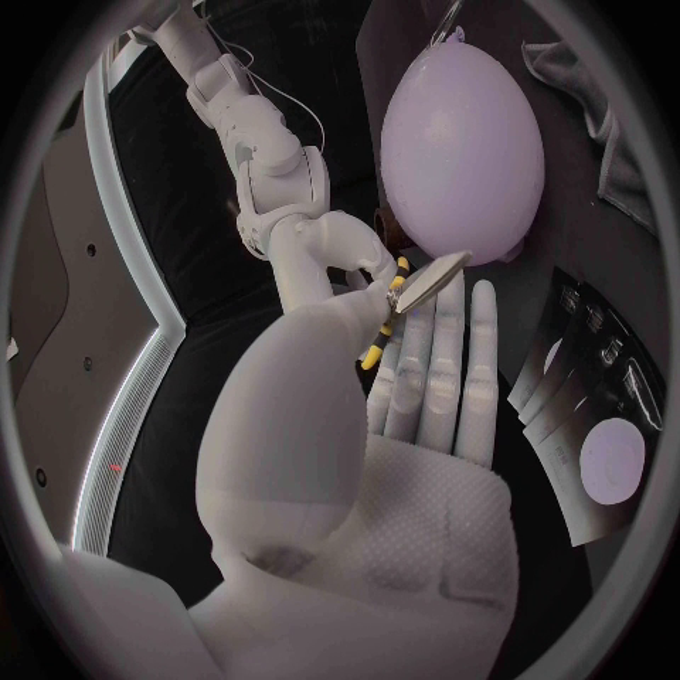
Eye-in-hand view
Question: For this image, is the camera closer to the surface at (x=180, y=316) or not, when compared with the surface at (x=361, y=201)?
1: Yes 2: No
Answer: 2

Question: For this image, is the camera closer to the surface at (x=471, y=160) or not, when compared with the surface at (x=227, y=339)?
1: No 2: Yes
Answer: 2

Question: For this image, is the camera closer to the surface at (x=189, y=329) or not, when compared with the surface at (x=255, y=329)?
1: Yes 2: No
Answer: 2

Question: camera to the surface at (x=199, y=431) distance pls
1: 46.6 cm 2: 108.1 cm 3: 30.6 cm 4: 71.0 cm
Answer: 4

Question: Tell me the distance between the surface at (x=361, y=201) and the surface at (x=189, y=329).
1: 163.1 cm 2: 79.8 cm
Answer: 1

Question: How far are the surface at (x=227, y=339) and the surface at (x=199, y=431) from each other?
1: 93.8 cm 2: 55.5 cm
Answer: 2

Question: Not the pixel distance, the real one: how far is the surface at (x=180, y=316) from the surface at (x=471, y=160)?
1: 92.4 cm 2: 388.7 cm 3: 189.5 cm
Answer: 3

